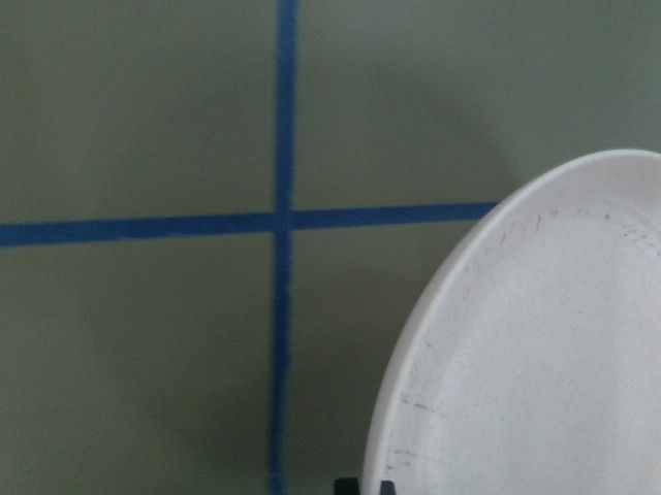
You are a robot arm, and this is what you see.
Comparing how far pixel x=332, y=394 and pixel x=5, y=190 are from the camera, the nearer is pixel x=5, y=190.
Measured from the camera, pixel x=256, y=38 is 22.6 centimeters away.
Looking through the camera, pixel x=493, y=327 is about 19.3 centimeters away.
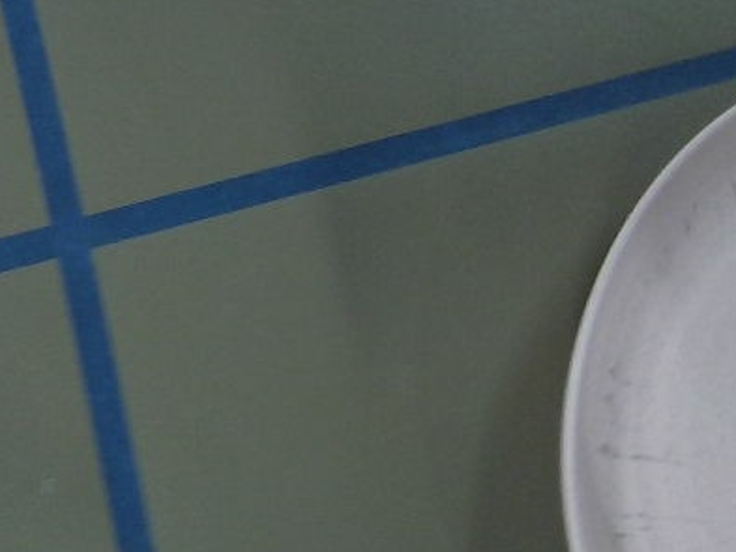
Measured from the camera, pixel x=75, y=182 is 25.4 centimeters away.
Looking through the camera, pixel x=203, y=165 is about 25.9 centimeters away.
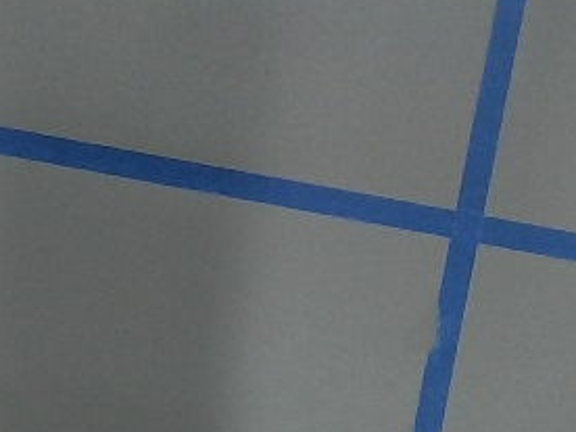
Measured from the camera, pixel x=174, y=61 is 33.7 centimeters away.
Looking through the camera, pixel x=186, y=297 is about 33.9 centimeters away.
